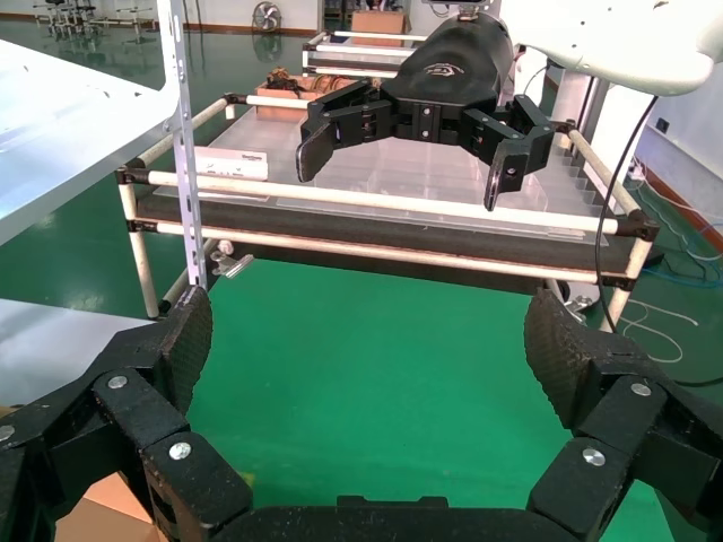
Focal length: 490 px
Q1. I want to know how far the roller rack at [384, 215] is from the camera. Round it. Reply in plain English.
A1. The camera sees the roller rack at [384, 215] at a depth of 103 cm.

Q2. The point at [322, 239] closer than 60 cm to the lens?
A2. no

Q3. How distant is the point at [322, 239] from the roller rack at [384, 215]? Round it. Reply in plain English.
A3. The vector from the roller rack at [384, 215] to the point at [322, 239] has a length of 14 cm.

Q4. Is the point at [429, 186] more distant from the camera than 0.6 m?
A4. yes

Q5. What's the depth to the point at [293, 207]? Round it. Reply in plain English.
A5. Along the camera's viewing axis, the point at [293, 207] is 103 cm out.

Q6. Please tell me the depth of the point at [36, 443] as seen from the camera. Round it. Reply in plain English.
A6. The point at [36, 443] appears at a camera distance of 9 cm.

